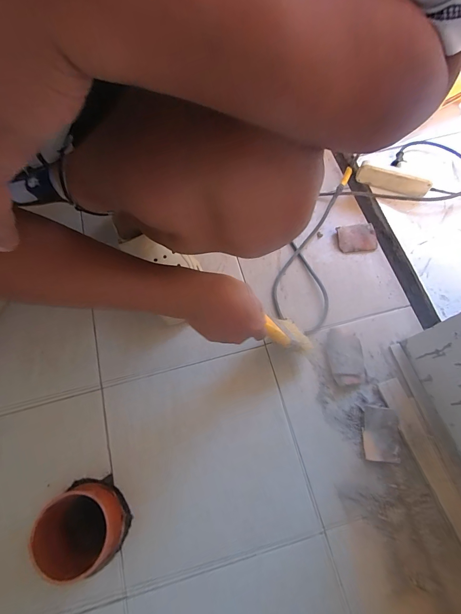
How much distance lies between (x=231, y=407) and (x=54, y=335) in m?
0.347

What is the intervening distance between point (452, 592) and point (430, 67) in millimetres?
606

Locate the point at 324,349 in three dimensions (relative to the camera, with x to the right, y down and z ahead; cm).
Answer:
(16.9, 7.6, 55.6)

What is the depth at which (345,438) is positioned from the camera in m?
0.502

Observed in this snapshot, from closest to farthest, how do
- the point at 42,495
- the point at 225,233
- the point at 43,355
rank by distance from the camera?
1. the point at 225,233
2. the point at 42,495
3. the point at 43,355

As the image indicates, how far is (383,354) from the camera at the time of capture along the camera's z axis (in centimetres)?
55.8

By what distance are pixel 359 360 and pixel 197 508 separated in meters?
0.349

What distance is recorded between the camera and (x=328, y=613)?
1.367 ft

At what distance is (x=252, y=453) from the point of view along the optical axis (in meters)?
0.498

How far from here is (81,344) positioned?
0.564 m

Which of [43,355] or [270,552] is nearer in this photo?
[270,552]

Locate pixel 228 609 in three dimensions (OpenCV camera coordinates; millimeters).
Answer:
(-2, 405, 413)

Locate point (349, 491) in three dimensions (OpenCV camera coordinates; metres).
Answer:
(0.183, 0.284, 0.475)

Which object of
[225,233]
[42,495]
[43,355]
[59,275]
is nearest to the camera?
[225,233]

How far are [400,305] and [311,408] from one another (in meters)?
0.274

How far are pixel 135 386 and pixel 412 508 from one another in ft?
1.539

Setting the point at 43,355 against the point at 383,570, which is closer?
the point at 383,570

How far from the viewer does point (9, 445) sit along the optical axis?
1.651ft

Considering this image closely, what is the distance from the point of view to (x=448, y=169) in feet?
2.280

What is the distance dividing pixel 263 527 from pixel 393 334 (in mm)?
394

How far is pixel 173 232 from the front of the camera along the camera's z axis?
28.3cm

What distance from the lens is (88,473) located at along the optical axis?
1.589ft

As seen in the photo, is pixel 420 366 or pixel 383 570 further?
pixel 420 366
